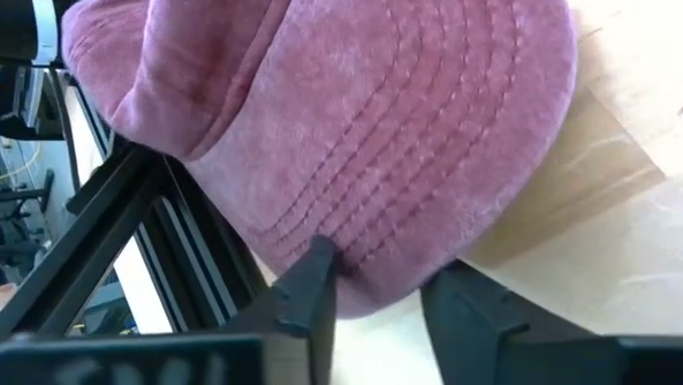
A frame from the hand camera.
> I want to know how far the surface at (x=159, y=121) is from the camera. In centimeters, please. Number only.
13.2
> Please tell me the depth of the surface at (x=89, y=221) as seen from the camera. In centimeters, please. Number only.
14.9
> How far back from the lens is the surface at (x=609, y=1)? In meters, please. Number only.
0.084
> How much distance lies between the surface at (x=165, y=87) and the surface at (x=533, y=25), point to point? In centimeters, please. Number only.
11.0
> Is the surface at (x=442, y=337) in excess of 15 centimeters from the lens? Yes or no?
no
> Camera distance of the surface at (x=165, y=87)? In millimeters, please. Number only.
125
